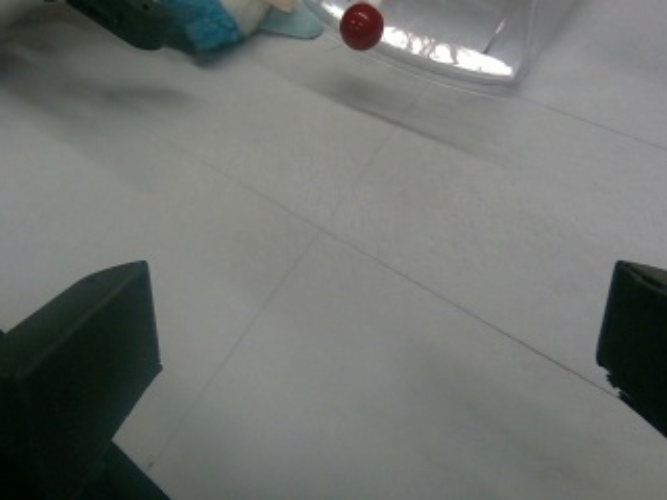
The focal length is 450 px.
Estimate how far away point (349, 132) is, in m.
0.20
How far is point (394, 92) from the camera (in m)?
0.20
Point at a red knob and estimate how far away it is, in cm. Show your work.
Pixel: (361, 26)
Endpoints: (340, 26), (382, 26)
Size in pixels = 382 - 340 = 42 px
Actual size: about 1.6 cm
Distance from the camera = focal length * actual size / size in pixels = 450 * 1.6 / 42 = 17.1 cm
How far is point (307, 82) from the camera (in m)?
0.21
